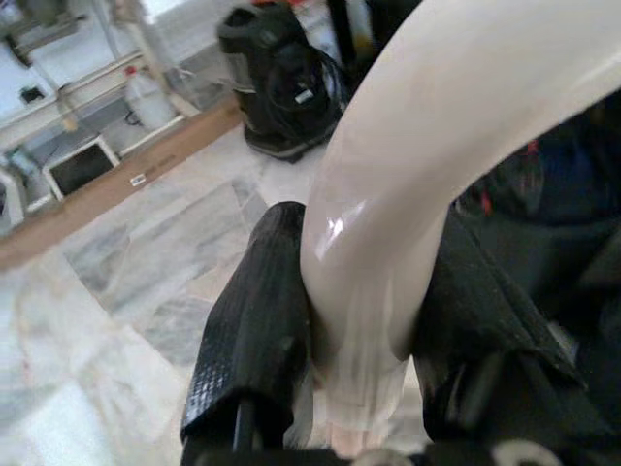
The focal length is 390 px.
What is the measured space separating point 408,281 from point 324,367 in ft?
0.079

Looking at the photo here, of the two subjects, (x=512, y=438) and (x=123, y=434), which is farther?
(x=123, y=434)

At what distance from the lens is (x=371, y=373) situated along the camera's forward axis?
0.249 feet

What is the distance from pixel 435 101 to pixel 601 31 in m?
0.026

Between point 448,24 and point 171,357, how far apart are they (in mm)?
963

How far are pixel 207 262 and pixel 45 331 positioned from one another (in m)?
0.474

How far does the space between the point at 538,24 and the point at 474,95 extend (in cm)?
1.4

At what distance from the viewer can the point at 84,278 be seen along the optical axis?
113.8 centimetres

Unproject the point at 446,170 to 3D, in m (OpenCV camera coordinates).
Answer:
(0.028, -0.011, 0.081)

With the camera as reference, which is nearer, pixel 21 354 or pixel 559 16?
pixel 559 16

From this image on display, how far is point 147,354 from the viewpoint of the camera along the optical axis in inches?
36.11

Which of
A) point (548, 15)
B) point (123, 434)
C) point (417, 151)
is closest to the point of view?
point (548, 15)

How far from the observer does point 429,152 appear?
0.080 m

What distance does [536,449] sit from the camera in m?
0.070

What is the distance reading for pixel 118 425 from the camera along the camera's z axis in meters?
0.826

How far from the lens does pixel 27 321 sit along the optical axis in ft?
3.541

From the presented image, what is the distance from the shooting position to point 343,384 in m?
0.075

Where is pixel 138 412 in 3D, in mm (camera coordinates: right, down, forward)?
(-377, 408, 835)

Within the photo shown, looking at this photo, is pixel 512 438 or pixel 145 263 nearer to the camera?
pixel 512 438

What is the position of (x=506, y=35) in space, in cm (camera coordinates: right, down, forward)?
(3.1, -3.1, 6.3)

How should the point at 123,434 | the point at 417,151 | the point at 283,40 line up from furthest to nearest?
the point at 283,40
the point at 123,434
the point at 417,151

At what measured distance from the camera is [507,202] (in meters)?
0.645
